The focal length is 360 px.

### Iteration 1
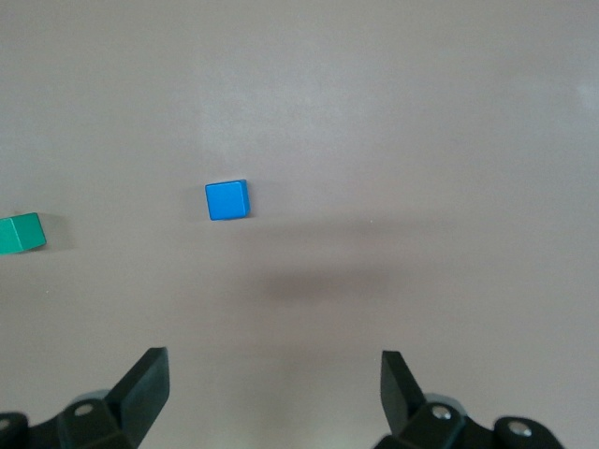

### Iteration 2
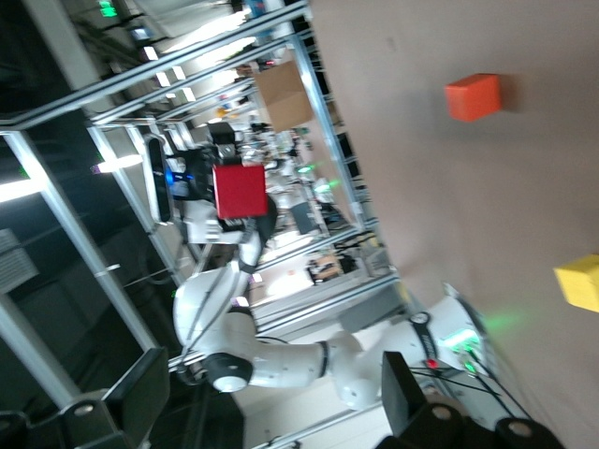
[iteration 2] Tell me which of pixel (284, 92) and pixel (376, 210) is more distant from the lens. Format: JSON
{"answer": "pixel (284, 92)"}
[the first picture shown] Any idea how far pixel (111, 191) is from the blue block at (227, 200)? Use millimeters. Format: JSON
{"answer_mm": 189}
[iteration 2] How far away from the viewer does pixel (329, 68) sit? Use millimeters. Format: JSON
{"answer_mm": 1373}
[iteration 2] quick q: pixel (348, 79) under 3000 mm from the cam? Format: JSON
{"answer": true}
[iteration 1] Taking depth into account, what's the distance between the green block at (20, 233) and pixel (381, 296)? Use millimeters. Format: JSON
{"answer_mm": 538}
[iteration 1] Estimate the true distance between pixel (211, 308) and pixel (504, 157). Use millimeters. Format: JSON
{"answer_mm": 501}
